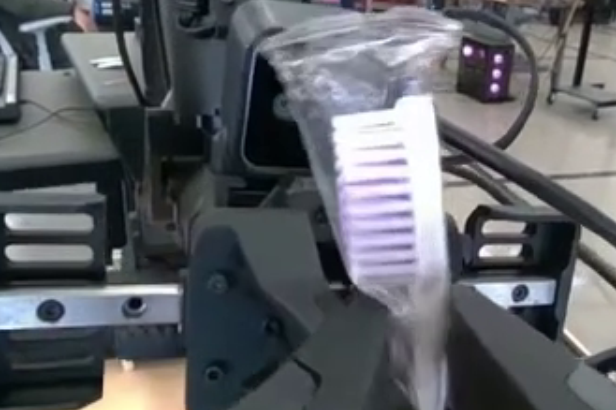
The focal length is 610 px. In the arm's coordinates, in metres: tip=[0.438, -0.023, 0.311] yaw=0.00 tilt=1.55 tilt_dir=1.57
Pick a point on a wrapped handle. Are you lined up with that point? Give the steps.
Wrapped handle: at (412, 362)
Going straight down, the gripper lands at: (416, 306)
Offset right in the picture ≈ -0.001 m
Offset up in the picture ≈ -0.010 m
Picture right, in the arm's axes = (cos(yaw), sin(yaw)) = (cos(0.00), sin(0.00)) = (1.000, 0.000)
Picture up, in the arm's axes = (-sin(yaw), cos(yaw)) = (0.000, 1.000)
Move = offset right × picture right + offset up × picture up = -0.001 × (1.000, 0.000) + (-0.010) × (0.000, 1.000) = (-0.001, -0.010) m
New position = tip + move = (0.438, -0.023) + (-0.001, -0.010) = (0.437, -0.033) m
Length of the move = √((-0.001)² + (-0.010)²) = 0.010 m
Lined up (within 0.02 m)? 0.010 < 0.02, so yes
